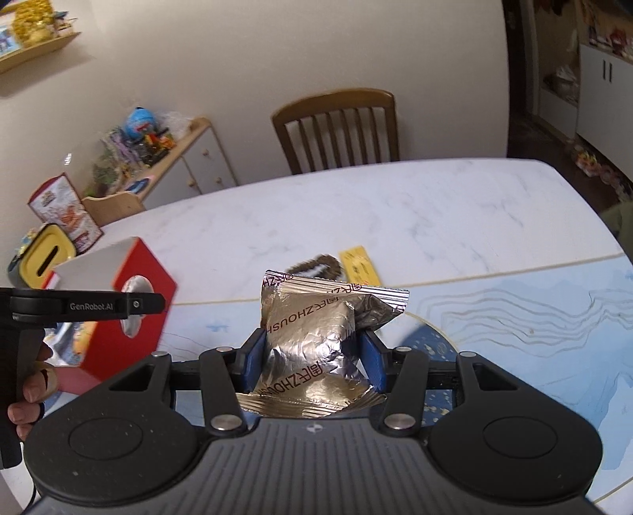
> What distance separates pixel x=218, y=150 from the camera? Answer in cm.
116.0 cm
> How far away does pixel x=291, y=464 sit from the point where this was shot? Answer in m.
0.045 m
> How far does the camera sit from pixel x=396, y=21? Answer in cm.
76.3 cm
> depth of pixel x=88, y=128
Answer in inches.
31.1 in
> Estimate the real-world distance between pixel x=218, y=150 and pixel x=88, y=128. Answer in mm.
580 mm
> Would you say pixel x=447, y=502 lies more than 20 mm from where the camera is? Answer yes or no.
Yes
